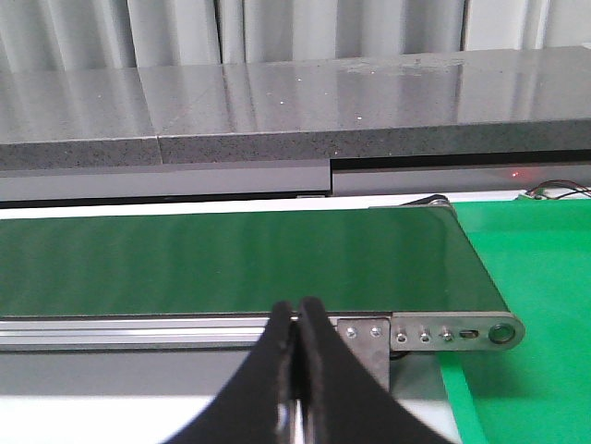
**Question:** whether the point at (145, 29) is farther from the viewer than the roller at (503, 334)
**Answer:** yes

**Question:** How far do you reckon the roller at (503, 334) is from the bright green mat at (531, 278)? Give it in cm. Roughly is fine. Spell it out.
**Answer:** sixteen centimetres

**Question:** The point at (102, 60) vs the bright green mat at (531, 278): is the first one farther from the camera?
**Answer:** yes

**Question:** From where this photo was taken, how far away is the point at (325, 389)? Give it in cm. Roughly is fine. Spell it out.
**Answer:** seven centimetres

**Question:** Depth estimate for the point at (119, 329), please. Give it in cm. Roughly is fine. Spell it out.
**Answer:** thirty-one centimetres

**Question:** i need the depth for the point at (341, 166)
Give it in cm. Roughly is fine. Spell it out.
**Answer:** sixty-one centimetres

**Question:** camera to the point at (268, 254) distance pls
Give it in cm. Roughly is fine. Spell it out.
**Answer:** thirty-six centimetres

